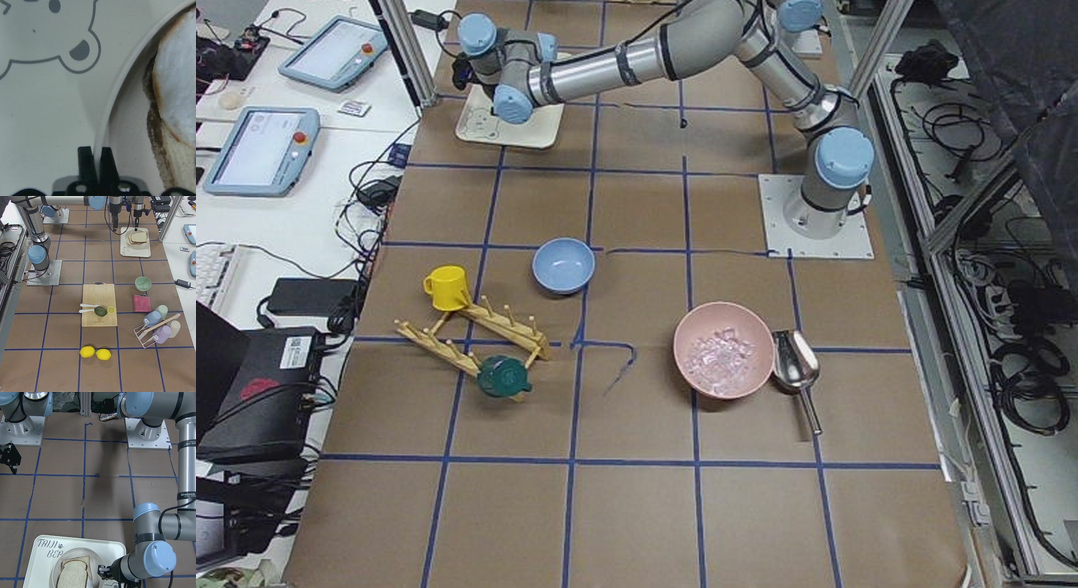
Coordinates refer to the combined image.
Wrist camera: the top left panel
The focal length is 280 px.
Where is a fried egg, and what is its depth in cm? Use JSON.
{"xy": [181, 81], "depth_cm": 16.9}
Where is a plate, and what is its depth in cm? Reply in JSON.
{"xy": [128, 81], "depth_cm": 18.4}
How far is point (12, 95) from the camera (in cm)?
19.0
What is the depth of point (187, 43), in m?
0.167
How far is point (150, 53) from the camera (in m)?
0.183
